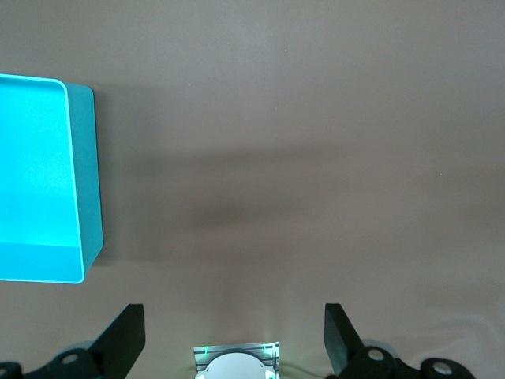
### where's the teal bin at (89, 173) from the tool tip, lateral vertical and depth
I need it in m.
left: 0.264 metres; up: 0.065 metres; forward: 0.345 metres

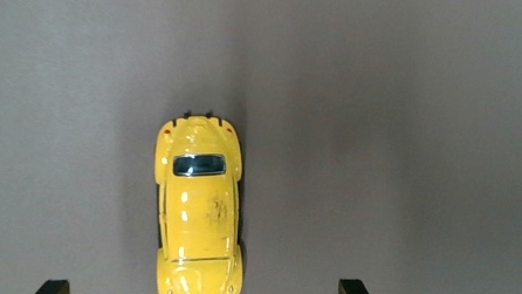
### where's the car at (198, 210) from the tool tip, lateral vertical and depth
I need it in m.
left: 0.007 metres; up: 0.011 metres; forward: 0.060 metres

